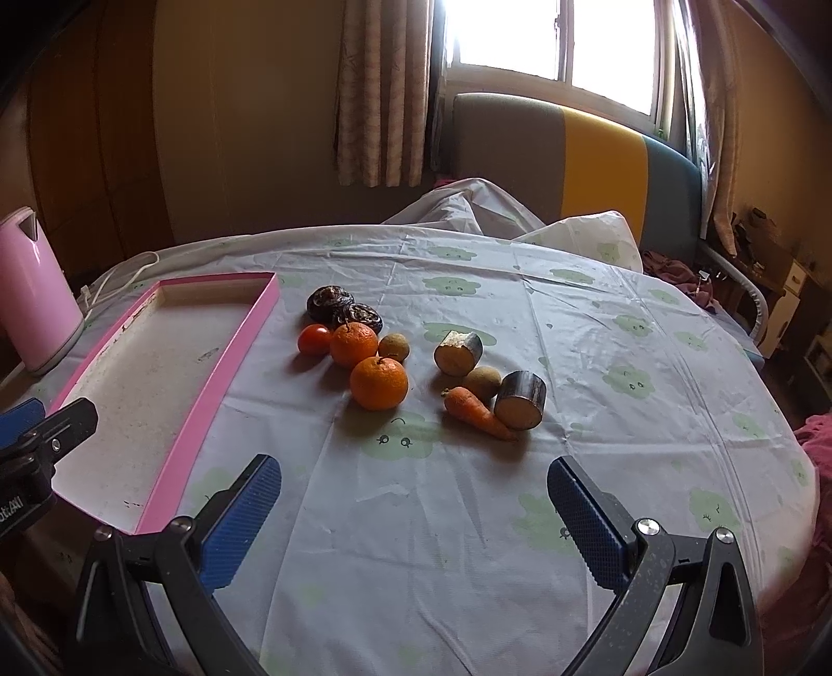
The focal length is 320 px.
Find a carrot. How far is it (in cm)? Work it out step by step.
Position in the image: (479, 414)
Endpoints: (447, 394), (514, 439)
Span in the image = √((514 − 447)² + (439 − 394)²) = 81 px
Actual span ≈ 5.6 cm
Distance from the camera = focal length × actual span ÷ span in the image = 320 × 5.6 ÷ 81 = 22.1 cm
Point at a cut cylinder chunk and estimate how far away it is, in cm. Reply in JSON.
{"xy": [520, 399], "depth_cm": 19.9}
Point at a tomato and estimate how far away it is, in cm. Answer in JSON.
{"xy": [314, 338], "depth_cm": 26.0}
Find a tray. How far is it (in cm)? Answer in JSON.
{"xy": [224, 375], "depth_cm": 22.2}
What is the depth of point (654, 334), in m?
0.320
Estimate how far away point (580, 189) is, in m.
0.886
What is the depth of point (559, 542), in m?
0.151
